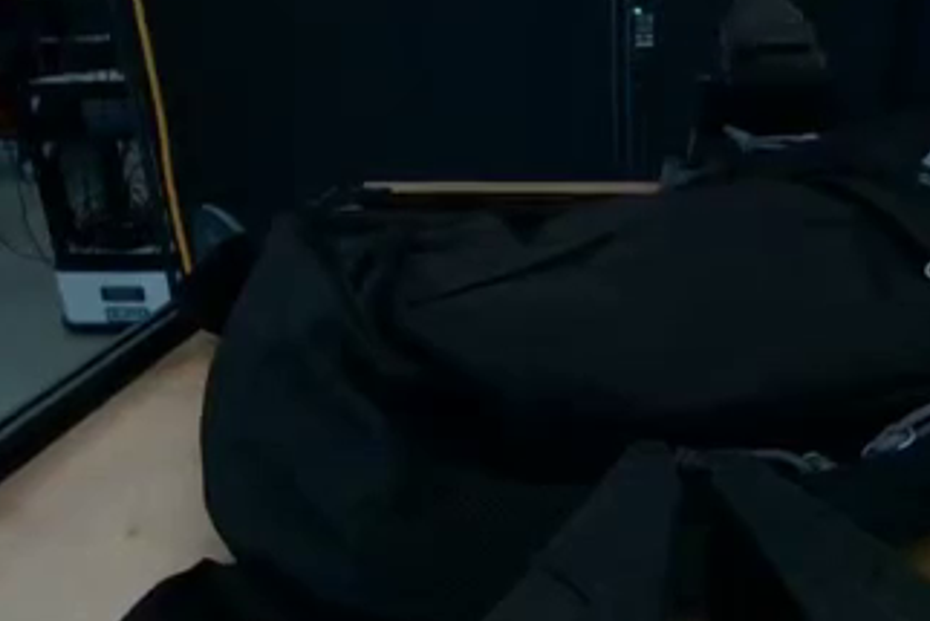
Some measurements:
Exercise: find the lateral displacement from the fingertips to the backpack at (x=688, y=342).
Right 2.9 cm
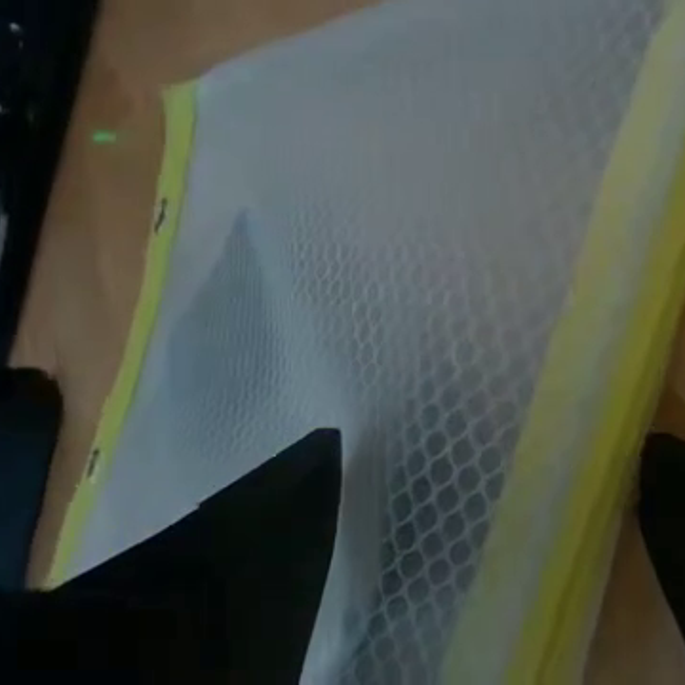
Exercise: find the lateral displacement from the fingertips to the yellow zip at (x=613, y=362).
Right 2.1 cm
